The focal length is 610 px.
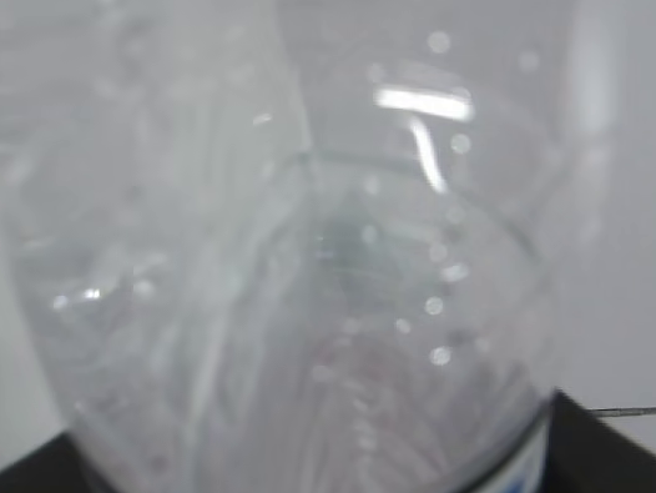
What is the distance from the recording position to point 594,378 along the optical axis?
33.2 centimetres

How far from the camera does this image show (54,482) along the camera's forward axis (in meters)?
0.07

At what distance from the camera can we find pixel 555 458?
0.238 feet

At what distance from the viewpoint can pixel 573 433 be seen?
7.8 cm

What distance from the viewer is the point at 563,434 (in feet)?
0.26

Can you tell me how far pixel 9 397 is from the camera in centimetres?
23.5

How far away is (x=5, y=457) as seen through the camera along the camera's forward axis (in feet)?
0.76

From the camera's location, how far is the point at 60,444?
0.255 feet
